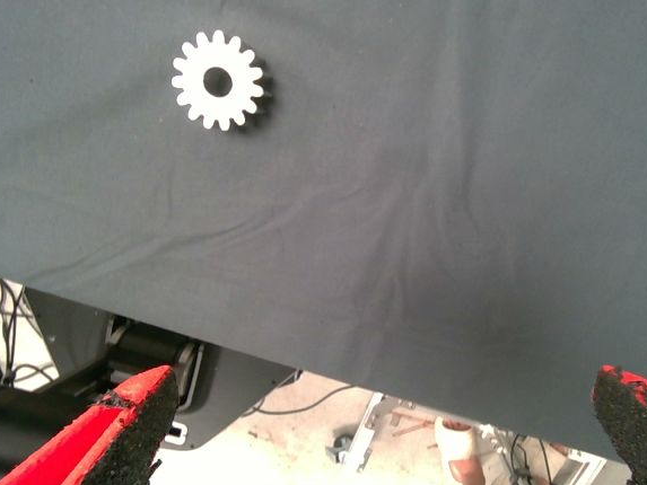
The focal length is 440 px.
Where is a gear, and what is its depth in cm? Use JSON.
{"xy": [218, 78], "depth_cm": 25.5}
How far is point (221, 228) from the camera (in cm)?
29.2
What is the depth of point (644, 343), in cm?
33.2
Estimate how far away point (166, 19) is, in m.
0.26
